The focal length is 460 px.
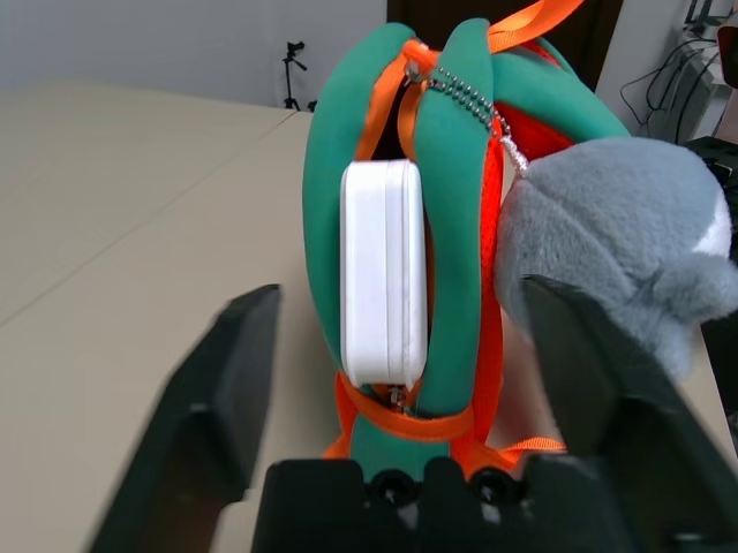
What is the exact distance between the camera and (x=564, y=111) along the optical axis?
7.17 inches

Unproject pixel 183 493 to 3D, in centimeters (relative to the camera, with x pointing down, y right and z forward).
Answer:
(3.7, -3.2, 7.8)

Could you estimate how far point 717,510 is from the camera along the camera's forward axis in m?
0.063

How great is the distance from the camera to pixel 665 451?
2.90 inches

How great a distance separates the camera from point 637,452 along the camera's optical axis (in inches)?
3.13

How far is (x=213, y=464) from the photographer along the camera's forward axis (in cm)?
8.8

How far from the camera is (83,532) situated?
25.5 cm

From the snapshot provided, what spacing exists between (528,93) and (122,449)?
31.3 centimetres

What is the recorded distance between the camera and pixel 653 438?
7.7 centimetres

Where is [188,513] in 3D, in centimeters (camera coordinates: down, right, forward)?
(4.1, -3.1, 7.9)

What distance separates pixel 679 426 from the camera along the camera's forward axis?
0.073 metres

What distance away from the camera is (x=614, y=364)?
0.282 feet

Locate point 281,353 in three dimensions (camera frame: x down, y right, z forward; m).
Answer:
(0.061, -0.071, 0.372)
